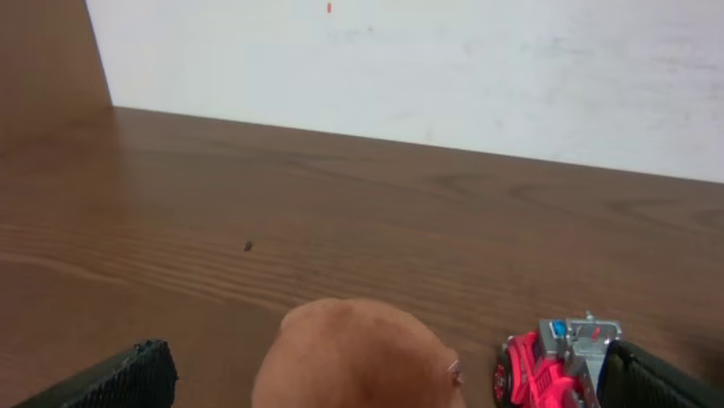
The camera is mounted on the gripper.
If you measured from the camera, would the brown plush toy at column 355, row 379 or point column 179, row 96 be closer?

the brown plush toy at column 355, row 379

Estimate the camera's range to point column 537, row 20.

about 506 mm

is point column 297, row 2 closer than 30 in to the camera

yes

